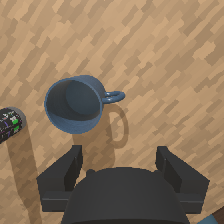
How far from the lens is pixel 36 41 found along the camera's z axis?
0.270m

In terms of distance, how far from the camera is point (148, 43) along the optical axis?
0.875 ft

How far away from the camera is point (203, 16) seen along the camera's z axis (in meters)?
0.252

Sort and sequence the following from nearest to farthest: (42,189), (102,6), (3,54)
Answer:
(42,189), (102,6), (3,54)

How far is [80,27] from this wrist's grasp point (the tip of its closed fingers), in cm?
24.2

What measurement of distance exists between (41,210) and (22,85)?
33.9 centimetres

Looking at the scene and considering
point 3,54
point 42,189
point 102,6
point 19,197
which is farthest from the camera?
point 19,197

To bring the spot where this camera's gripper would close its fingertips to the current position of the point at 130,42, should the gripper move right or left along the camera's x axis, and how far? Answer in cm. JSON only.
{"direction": "right", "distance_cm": 2.7}

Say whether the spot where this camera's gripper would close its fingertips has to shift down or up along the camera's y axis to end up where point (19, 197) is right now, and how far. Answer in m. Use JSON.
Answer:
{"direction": "down", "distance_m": 0.191}

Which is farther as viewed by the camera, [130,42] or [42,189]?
[130,42]

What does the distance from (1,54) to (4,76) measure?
0.141 feet

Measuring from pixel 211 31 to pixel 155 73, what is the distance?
11.9 centimetres

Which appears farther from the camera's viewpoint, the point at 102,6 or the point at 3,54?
the point at 3,54

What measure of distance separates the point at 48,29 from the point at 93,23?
83 mm

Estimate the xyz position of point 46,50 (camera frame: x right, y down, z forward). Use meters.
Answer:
(-0.124, -0.117, 0.274)

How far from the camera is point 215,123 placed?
310 millimetres

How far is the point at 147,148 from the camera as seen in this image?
1.087ft

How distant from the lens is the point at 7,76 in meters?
0.291

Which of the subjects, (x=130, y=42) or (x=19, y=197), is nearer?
(x=130, y=42)

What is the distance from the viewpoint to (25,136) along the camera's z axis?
0.330 metres

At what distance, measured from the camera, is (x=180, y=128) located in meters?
0.315

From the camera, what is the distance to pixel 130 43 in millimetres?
267

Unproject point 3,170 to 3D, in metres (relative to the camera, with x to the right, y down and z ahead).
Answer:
(-0.270, 0.147, 0.360)

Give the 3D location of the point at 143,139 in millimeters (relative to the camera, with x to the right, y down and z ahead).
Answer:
(71, 63, 325)

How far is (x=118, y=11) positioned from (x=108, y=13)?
17mm

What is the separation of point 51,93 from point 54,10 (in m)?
0.155

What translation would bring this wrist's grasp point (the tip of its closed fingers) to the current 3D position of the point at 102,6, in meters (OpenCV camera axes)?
(-0.023, -0.220, 0.125)
